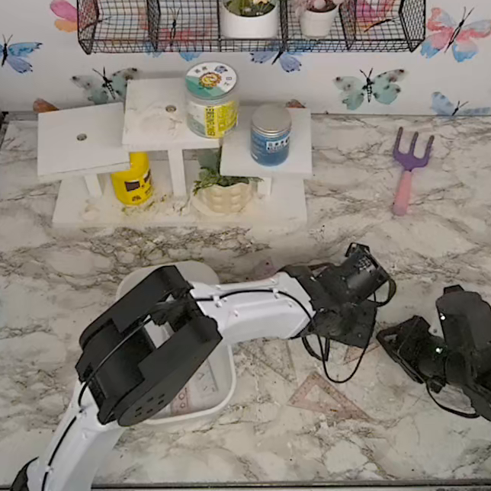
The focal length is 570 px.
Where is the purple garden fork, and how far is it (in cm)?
(410, 160), 116.4 cm
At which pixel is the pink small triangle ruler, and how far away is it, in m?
(347, 407), 0.856 m
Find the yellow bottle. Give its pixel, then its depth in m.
(133, 185), 1.025 m
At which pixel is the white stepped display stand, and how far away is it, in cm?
(134, 158), 97.9 cm
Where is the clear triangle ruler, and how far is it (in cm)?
(277, 353), 90.8 cm
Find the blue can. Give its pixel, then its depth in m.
(271, 123), 0.898 m
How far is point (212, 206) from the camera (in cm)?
105.1
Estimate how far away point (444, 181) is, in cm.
113.0
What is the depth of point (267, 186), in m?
1.067
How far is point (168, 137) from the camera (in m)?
0.891
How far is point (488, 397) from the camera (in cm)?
65.6
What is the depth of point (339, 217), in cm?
107.7
